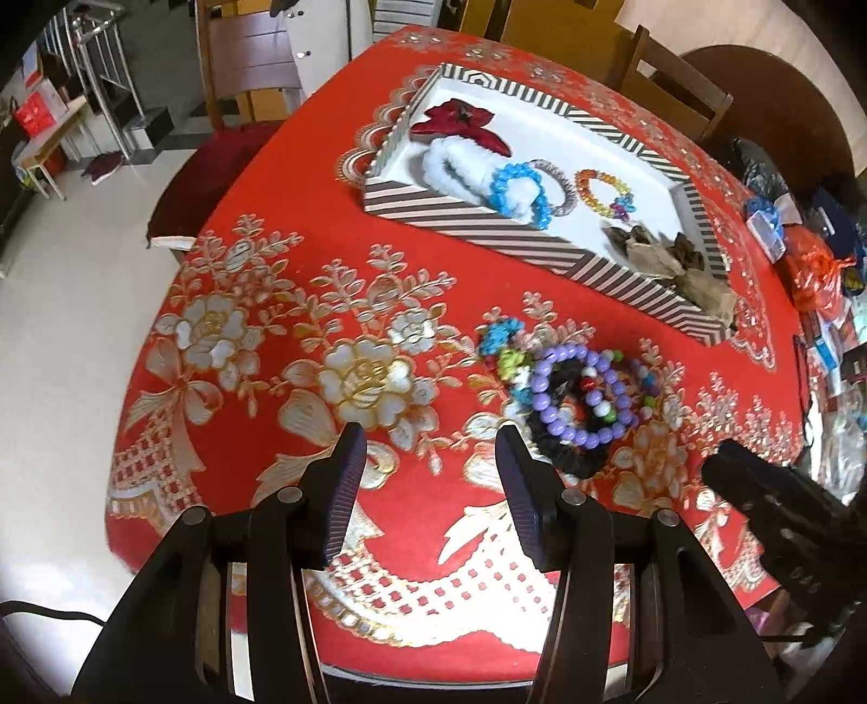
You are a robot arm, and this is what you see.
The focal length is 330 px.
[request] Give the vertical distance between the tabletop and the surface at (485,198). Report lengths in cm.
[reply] 2.2 cm
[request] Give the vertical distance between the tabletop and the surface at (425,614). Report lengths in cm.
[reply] 0.0 cm
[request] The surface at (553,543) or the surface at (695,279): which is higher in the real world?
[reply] The surface at (553,543)
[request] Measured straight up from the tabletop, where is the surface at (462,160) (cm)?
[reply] 3.7 cm
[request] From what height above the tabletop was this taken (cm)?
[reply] 17.4 cm
